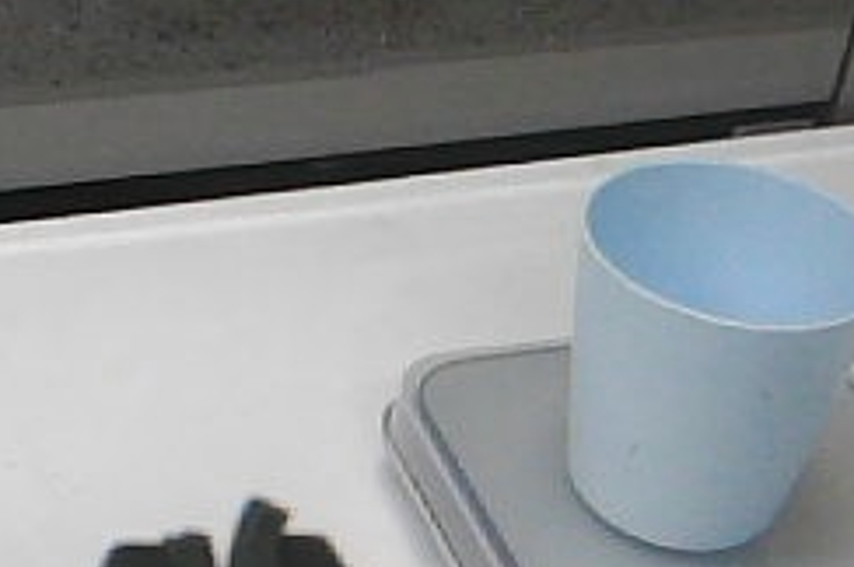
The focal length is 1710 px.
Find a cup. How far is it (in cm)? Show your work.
Location: (729, 281)
Edges: (693, 551), (748, 167)
Size in the image = sqrt((748 - 693)^2 + (551 - 167)^2) = 388 px
Real size ≈ 10.1 cm
Distance from the camera = focal length * real size / size in the image = 1710 * 10.1 / 388 = 44.5 cm
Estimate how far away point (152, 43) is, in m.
0.600
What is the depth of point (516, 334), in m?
0.591
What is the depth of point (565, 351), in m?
0.520
